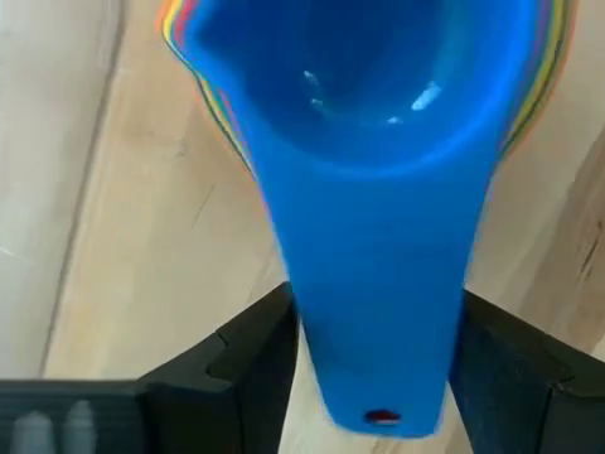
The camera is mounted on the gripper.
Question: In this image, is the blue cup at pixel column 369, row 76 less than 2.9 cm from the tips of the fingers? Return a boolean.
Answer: False

